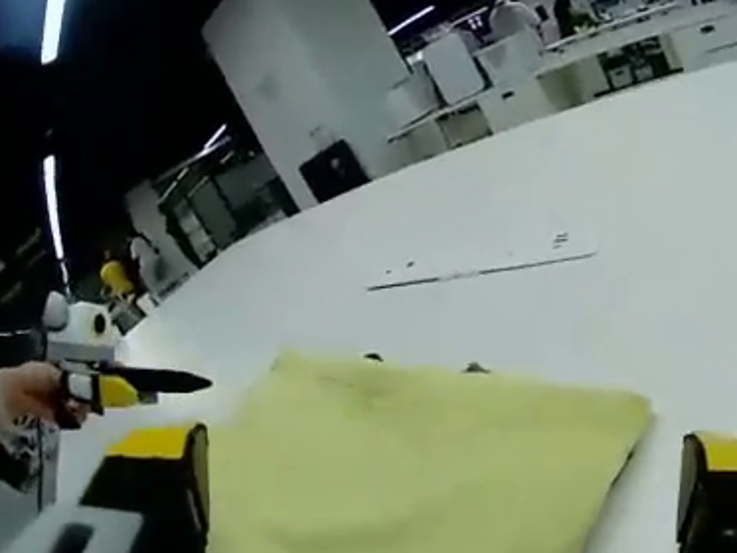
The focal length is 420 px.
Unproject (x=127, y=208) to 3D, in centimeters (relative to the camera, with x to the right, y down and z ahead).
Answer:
(-363.2, -90.4, 540.4)

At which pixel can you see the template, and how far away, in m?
(479, 263), 0.420 m

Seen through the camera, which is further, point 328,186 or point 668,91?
point 328,186

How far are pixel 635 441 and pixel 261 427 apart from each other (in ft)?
1.021

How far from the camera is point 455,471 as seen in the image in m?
0.211

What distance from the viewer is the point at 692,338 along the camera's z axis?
18.4 cm

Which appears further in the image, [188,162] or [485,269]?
[188,162]

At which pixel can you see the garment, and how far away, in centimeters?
(415,494), 21.2 centimeters

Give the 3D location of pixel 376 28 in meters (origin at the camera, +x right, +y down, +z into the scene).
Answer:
(0.000, -2.055, 3.036)

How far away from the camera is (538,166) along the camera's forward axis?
1.898 feet

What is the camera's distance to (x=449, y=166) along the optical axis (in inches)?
35.33

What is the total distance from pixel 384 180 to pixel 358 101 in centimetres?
189.5

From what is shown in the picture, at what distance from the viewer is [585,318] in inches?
10.18

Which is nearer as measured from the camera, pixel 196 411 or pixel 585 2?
pixel 196 411

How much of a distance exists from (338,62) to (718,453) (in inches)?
123.66

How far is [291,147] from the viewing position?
3108mm

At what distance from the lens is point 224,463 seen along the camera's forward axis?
344 mm

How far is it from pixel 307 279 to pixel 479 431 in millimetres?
537

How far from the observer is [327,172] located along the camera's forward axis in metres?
2.810
